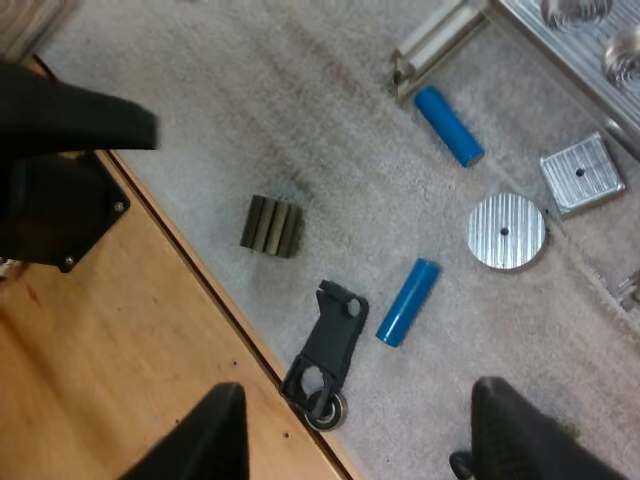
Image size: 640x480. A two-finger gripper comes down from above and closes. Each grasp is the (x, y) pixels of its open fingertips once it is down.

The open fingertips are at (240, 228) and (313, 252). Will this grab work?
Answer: Yes

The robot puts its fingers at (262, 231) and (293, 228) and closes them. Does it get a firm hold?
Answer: No

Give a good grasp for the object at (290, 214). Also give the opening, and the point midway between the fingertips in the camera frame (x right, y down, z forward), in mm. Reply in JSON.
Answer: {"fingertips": [[240, 234], [317, 224]], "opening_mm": 67, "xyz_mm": [-39, -16, 479]}

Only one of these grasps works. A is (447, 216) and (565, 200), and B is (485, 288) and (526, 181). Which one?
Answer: B

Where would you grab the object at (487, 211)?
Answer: [[477, 192], [540, 283]]

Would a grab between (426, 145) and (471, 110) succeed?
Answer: Yes

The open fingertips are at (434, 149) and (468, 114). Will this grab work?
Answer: Yes

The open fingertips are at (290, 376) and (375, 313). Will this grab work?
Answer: No

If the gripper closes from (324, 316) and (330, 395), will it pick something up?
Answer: No

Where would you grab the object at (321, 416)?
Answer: [[294, 341], [362, 370]]

